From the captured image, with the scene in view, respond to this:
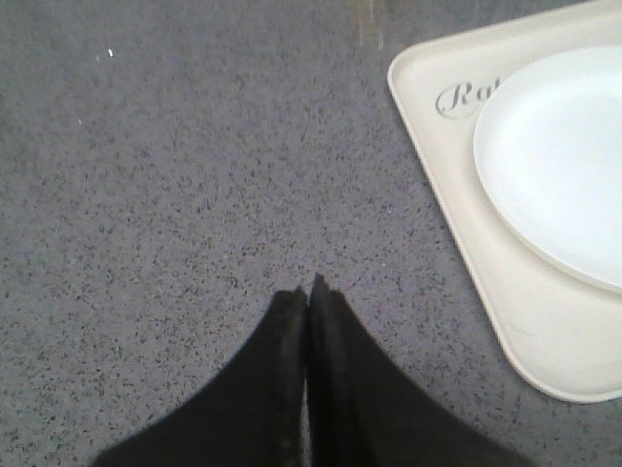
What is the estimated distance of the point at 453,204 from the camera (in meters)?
0.321

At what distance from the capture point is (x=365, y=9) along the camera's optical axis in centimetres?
46.0

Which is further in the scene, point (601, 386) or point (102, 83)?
point (102, 83)

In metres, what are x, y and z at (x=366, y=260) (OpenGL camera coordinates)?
(0.033, -0.016, -0.310)

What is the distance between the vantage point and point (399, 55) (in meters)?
0.393

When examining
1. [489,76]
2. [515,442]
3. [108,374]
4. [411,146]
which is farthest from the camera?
[489,76]

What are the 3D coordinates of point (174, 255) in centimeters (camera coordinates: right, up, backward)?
(-8.7, -1.4, -33.1)

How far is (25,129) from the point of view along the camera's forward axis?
1.391ft

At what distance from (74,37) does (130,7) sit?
0.063 m

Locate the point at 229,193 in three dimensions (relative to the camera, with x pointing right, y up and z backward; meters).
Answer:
(-0.056, 0.028, -0.355)

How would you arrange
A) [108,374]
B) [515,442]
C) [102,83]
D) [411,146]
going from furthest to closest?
1. [102,83]
2. [411,146]
3. [108,374]
4. [515,442]

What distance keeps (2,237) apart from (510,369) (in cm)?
33.3

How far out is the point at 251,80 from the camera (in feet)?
1.394

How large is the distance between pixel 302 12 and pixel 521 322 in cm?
34.1

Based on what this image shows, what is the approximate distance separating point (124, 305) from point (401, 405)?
27.3 cm

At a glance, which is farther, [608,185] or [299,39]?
[299,39]

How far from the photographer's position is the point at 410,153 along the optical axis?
0.355 meters

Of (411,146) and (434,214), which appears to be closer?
(434,214)

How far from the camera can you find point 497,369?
264 millimetres

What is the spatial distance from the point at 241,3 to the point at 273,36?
6.7cm

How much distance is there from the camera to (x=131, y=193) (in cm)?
36.7

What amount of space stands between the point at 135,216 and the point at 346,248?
0.149 meters

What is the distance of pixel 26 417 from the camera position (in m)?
0.281
